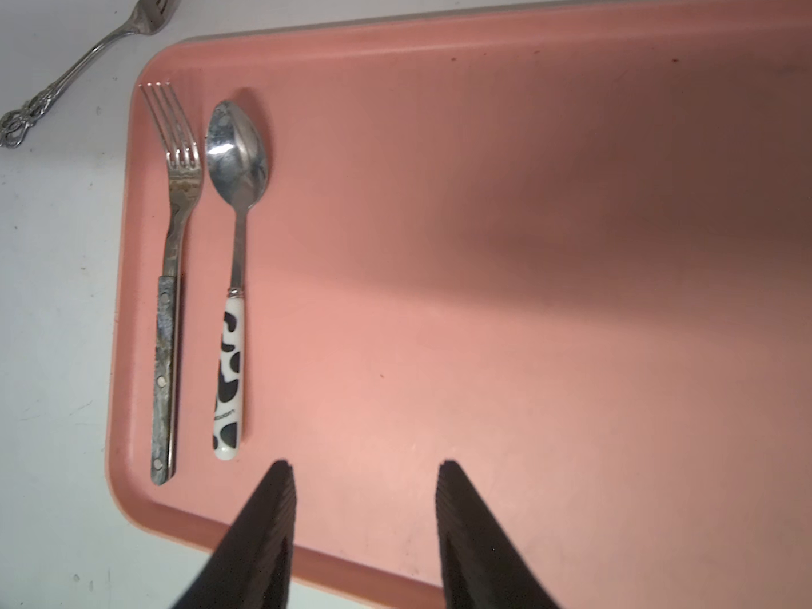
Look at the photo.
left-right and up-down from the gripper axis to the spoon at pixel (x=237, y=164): left 72 millimetres, up 38 millimetres
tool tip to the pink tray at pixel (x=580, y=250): 142 millimetres
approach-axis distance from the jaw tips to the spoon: 152 millimetres
